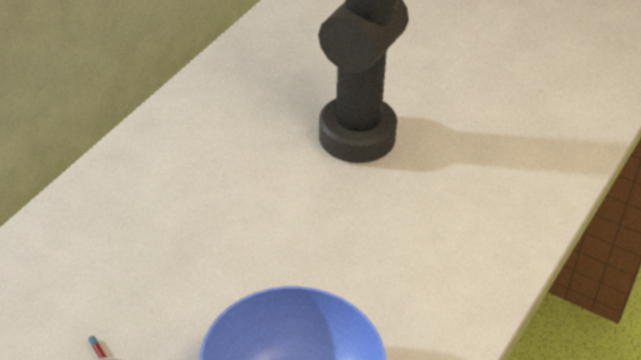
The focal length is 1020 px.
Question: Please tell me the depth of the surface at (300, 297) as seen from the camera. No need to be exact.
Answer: About 97 centimetres.

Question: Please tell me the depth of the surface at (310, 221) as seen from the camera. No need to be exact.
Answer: About 111 centimetres.

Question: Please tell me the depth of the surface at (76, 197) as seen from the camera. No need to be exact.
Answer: About 112 centimetres.

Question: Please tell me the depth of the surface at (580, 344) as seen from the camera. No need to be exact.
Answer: About 205 centimetres.

